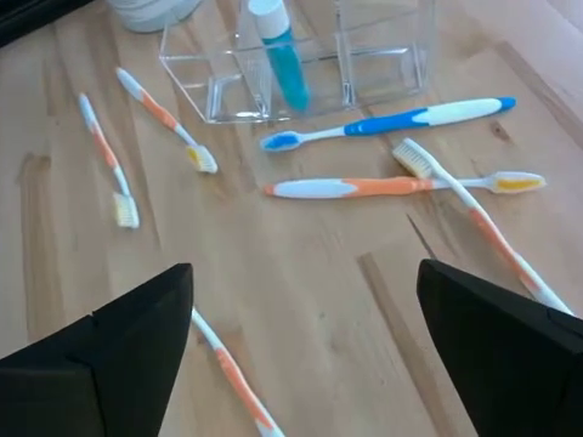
Prompt: In the camera image, which side of the white cap at (270,29) is the gripper on: left or right?
Response: right

Prompt: If the gripper's fingertips can go 34 cm, is the small blue toothpaste tube at (283,64) close enough to reach in a straight line? Answer yes or no.
Response: Yes

